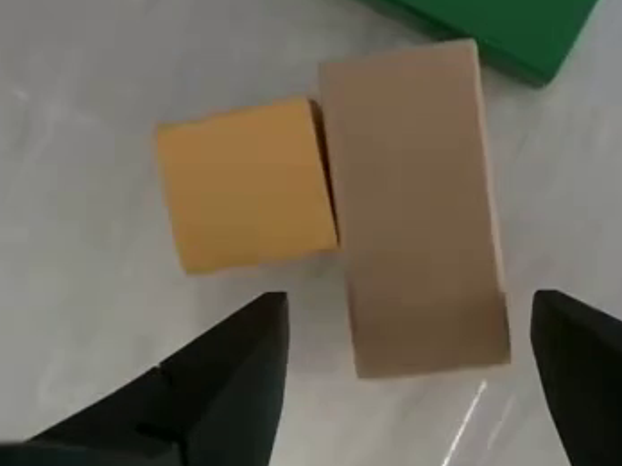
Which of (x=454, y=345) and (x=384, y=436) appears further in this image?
(x=384, y=436)

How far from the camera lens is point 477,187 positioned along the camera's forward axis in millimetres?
101

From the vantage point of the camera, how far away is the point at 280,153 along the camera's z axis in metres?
0.10

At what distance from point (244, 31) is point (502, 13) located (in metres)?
0.06

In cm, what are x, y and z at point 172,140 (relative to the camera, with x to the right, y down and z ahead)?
(-2.4, -1.7, 10.7)

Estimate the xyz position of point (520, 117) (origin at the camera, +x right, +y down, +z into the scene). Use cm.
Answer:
(4.7, -2.6, 12.6)

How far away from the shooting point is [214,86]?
0.449 feet

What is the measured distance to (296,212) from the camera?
10.5 cm

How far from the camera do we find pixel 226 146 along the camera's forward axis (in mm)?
105

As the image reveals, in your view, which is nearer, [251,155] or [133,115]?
[251,155]

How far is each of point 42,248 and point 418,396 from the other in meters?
0.10

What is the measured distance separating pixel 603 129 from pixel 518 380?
0.06 m

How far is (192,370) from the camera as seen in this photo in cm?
7.4

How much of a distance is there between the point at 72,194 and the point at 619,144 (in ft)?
0.42

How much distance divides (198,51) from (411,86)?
5.9cm

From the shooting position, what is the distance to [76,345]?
14.7 cm

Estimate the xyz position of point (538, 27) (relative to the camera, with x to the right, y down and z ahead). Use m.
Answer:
(0.046, -0.041, 0.112)

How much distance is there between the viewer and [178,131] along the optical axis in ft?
0.35

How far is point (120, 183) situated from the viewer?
0.14m

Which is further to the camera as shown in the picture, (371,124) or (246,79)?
(246,79)
